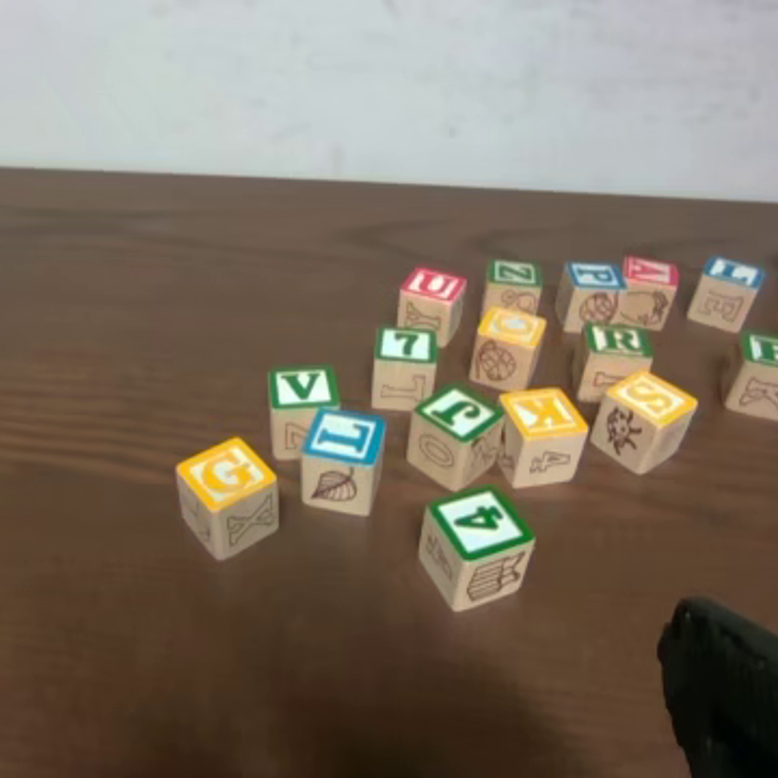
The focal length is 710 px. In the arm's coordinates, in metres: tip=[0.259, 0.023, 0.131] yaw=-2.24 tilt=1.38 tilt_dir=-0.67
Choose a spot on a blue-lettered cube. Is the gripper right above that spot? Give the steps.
Blue-lettered cube: pixel (342, 454)
Spot straight below the gripper: below the picture
Gap right in the picture ≈ 0.013 m
Gap up in the picture ≈ 0.154 m
Picture right, in the arm's axes = (cos(yaw), sin(yaw)) = (cos(-2.24), sin(-2.24)) = (-0.620, -0.784)
Picture up, in the arm's axes = (-sin(yaw), cos(yaw)) = (0.784, -0.620)
Move = gap right × picture right + gap up × picture up = 0.013 × (-0.620, -0.784) + 0.154 × (0.784, -0.620) = (0.113, -0.106) m
New position = tip + move = (0.259, 0.023) + (0.113, -0.106) = (0.372, -0.083) m
Length of the move = √(0.113² + (-0.106)²) = 0.155 m
Lined up (within 0.02 m)? 0.155 ≥ 0.02, so no
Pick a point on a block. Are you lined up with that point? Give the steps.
Block: pixel (476, 541)
Spot straight below the gripper: below the picture
Gap right in the picture ≈ 0.060 m
Gap up in the picture ≈ 0.111 m
Picture right, in the arm's axes = (cos(yaw), sin(yaw)) = (cos(-2.24), sin(-2.24)) = (-0.620, -0.784)
Picture up, in the arm's axes = (-sin(yaw), cos(yaw)) = (0.784, -0.620)
Move = gap right × picture right + gap up × picture up = 0.060 × (-0.620, -0.784) + 0.111 × (0.784, -0.620) = (0.050, -0.116) m
New position = tip + move = (0.259, 0.023) + (0.050, -0.116) = (0.309, -0.093) m
Length of the move = √(0.050² + (-0.116)²) = 0.126 m
Lined up (within 0.02 m)? 0.126 ≥ 0.02, so no
